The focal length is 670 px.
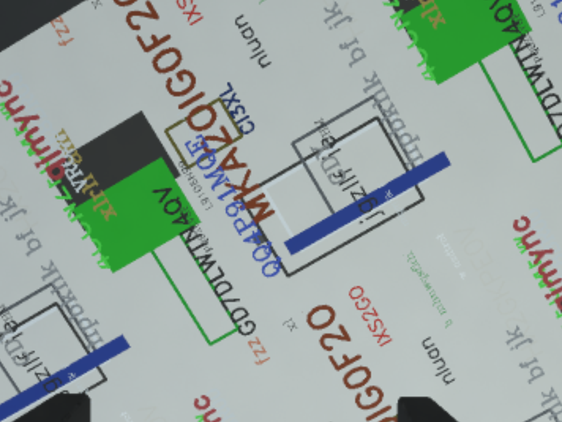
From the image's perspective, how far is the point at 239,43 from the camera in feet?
0.654

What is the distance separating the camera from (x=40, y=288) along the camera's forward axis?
0.705 feet

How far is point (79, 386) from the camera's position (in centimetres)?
22.1

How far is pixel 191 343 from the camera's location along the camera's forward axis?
0.715 ft

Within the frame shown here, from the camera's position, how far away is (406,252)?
0.211 metres
